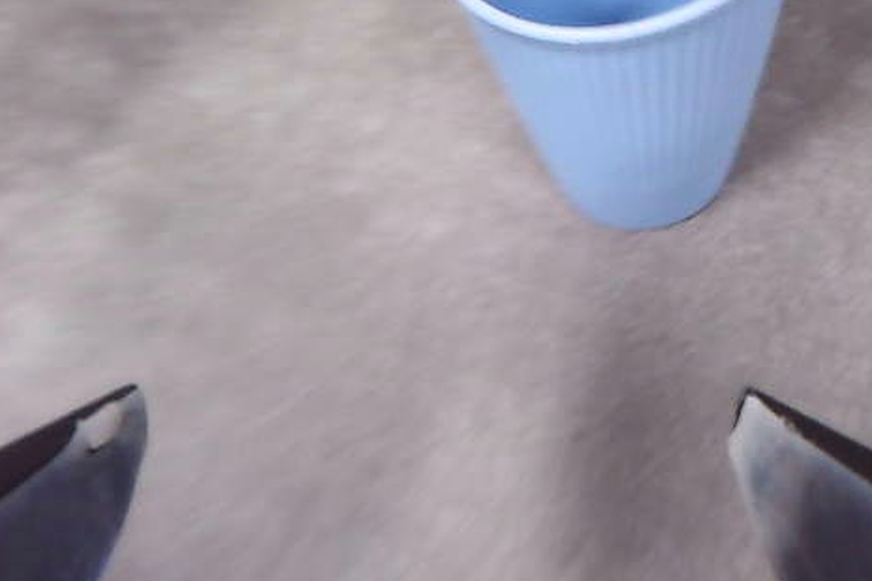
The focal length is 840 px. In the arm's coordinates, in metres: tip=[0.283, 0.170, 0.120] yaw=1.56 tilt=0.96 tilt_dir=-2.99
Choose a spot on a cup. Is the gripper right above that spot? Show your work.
Cup: at (634, 44)
Where the gripper would land: (529, 567)
Error right in the picture ~ 0.038 m
Error up in the picture ~ 0.077 m
Picture right, in the arm's axes = (cos(yaw), sin(yaw)) = (cos(1.56), sin(1.56)) = (0.011, 1.000)
Picture up, in the arm's axes = (-sin(yaw), cos(yaw)) = (-1.000, 0.011)
Move = error right * picture right + error up * picture up = 0.038 * (0.011, 1.000) + 0.077 * (-1.000, 0.011) = (-0.077, 0.039) m
New position = tip + move = (0.283, 0.170) + (-0.077, 0.039) = (0.206, 0.209) m
Distance to move = sqrt((-0.077)**2 + 0.039**2) = 0.086 m
Lined up (within 0.02 m)? 0.086 >= 0.02, so no
